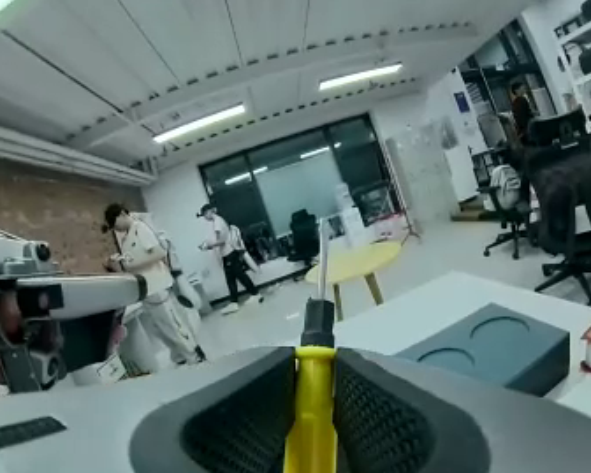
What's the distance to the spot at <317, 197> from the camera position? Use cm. 471.0
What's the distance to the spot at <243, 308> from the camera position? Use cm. 402.1
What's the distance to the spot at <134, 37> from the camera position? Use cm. 172.4
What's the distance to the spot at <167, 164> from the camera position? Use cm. 452.5
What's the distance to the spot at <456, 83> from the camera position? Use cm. 426.9
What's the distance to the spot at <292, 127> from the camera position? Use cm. 460.7
